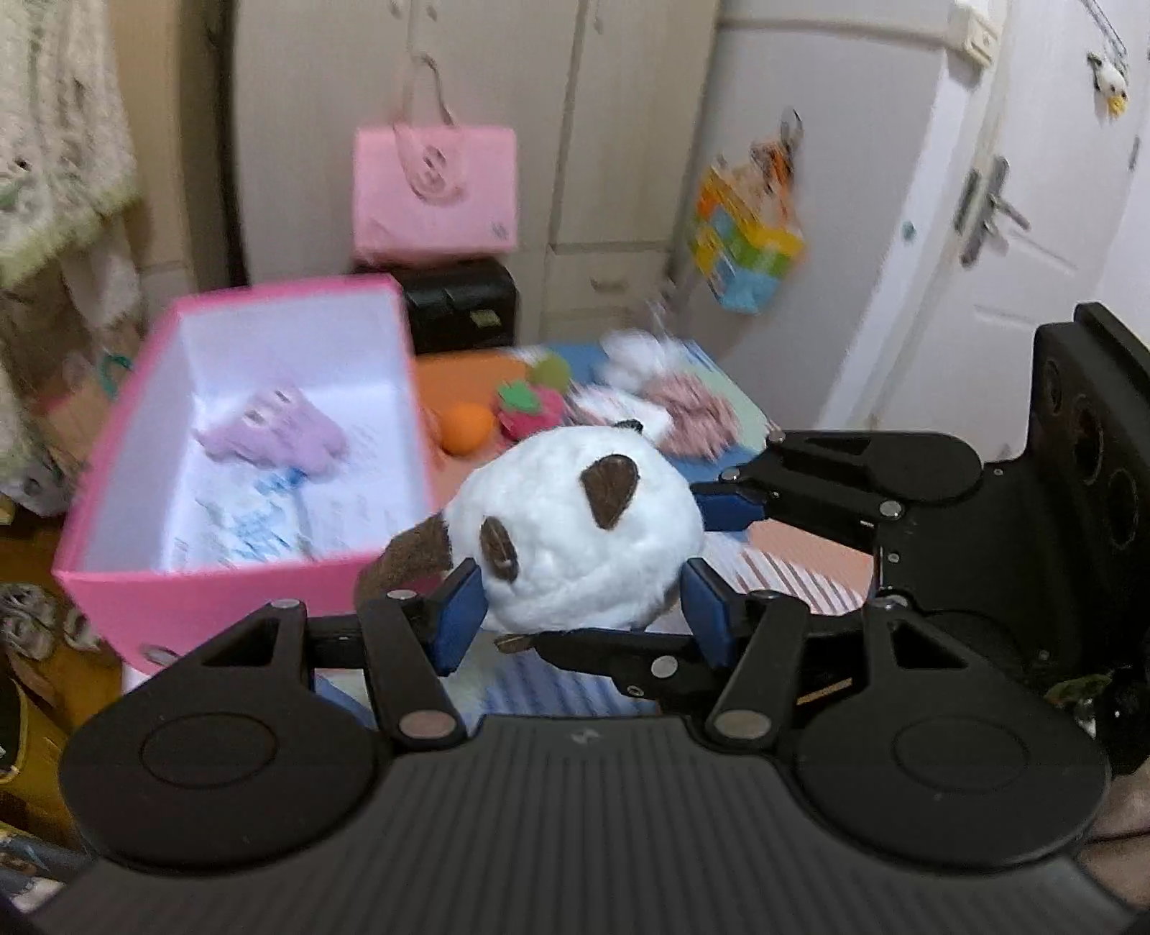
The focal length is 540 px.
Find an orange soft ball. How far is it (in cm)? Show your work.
Location: (468, 428)
Edges: (456, 404), (475, 454)
Size in the image = sqrt((475 - 456)^2 + (454 - 404)^2) = 53 px
Physical size ≈ 4.1 cm
Depth = focal length * physical size / size in the image = 540 * 4.1 / 53 = 41.8 cm
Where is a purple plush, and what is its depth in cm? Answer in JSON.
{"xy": [281, 431], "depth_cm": 36.2}
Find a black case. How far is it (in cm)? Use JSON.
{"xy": [461, 302], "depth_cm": 95.8}
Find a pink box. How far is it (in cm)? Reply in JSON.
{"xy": [216, 597], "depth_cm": 18.7}
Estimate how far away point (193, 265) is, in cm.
93.9
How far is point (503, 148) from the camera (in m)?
0.919
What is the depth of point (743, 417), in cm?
52.6
